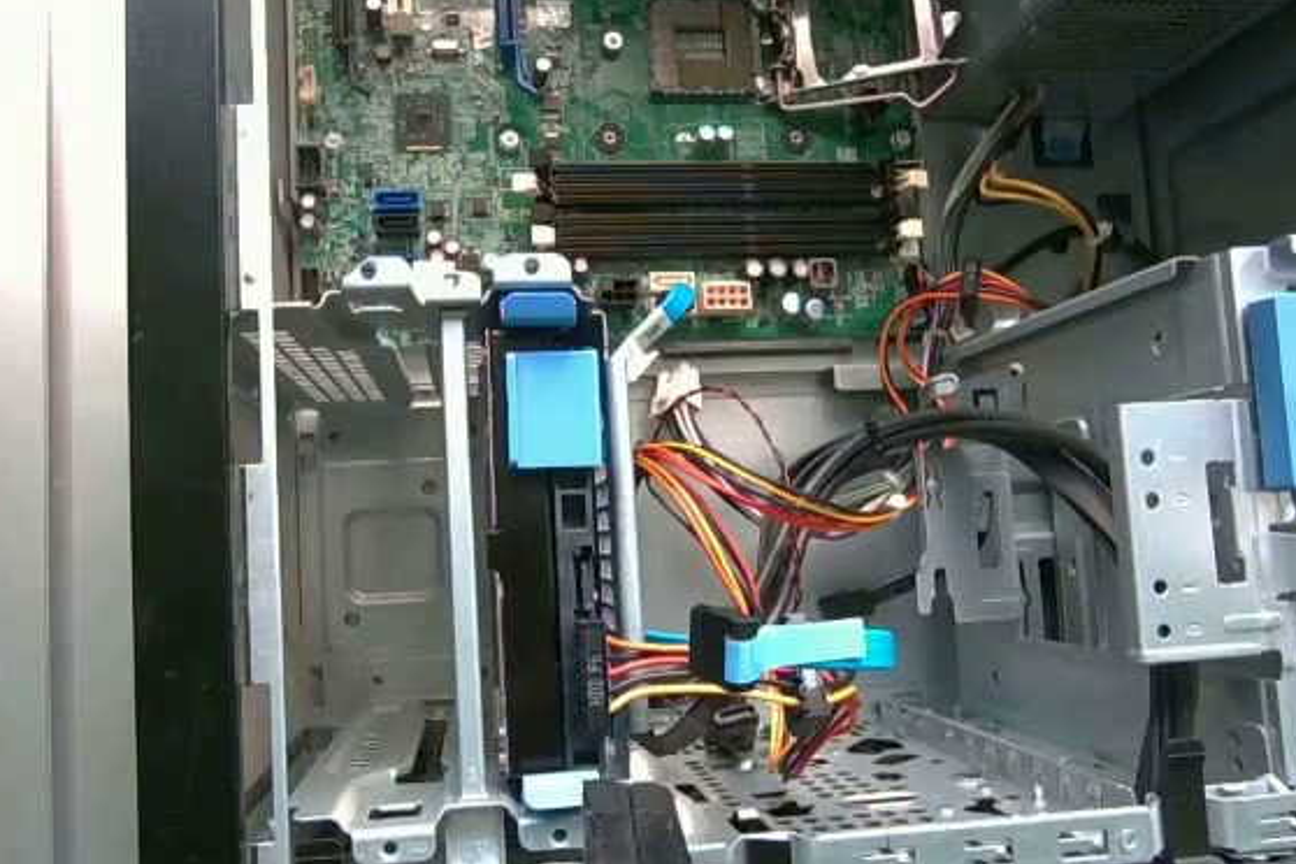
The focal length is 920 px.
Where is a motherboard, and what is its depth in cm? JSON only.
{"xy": [530, 75], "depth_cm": 36.0}
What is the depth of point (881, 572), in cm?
37.3
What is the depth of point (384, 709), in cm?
33.3
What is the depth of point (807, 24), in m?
0.37
